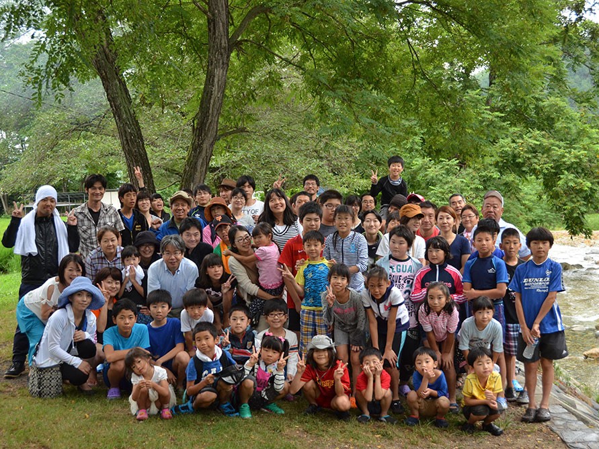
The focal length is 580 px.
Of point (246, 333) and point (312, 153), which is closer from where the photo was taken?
point (246, 333)

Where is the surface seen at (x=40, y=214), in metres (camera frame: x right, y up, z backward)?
(-2.65, 0.11, -5.99)

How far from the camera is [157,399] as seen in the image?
4892 mm

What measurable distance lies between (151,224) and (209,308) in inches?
69.4

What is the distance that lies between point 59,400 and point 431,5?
308 inches

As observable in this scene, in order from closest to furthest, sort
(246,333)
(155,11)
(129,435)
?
(129,435) < (246,333) < (155,11)

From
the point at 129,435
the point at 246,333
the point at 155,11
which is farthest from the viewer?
the point at 155,11

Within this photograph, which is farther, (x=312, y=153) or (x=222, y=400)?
(x=312, y=153)

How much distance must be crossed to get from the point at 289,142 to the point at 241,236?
9.80 metres

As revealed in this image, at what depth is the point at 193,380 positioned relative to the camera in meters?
4.89

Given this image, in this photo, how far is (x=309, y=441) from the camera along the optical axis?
4.63 m

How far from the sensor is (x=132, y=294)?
19.2ft

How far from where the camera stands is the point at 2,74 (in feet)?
166

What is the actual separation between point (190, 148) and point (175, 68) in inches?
55.6

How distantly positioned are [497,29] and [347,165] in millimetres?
6957

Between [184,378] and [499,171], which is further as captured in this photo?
[499,171]

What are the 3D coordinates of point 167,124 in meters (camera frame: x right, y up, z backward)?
(-3.53, 2.67, -15.61)

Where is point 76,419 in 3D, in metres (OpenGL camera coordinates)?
(-1.80, -1.58, -4.74)

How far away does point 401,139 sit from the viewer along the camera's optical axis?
894 cm

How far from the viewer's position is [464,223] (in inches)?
256

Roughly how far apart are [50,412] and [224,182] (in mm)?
3576

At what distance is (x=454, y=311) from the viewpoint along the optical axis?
16.9 feet

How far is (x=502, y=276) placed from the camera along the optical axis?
17.5 ft
